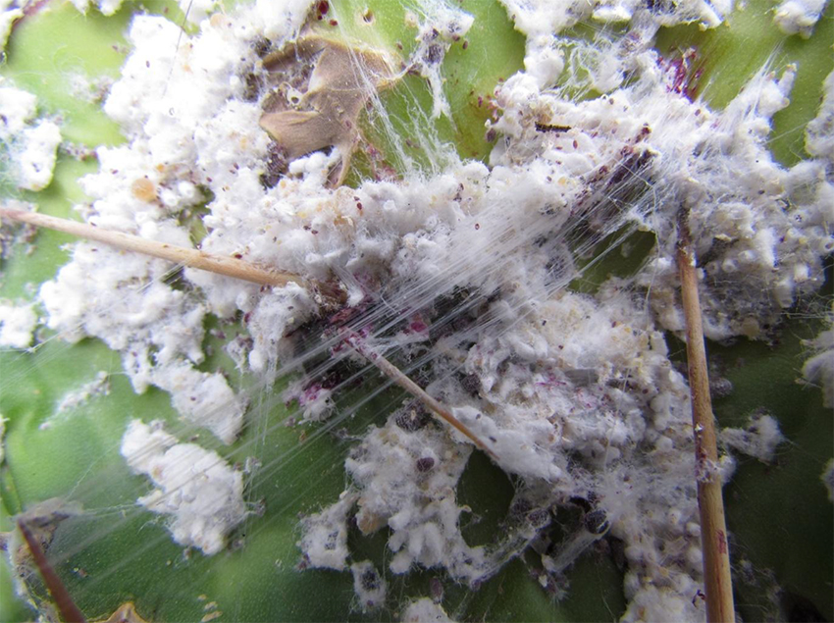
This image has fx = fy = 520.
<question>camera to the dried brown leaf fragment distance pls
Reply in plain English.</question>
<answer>It's about 3.7 cm away.</answer>
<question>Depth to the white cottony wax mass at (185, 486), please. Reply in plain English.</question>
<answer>3.7 cm from the camera.</answer>
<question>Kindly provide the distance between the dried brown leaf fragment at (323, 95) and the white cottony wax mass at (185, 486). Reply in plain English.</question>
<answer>About 2.9 cm.</answer>
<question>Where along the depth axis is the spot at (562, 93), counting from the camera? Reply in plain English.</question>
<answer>3.8 cm from the camera.</answer>
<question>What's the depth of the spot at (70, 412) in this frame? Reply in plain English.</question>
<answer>It's roughly 3.9 cm from the lens.</answer>
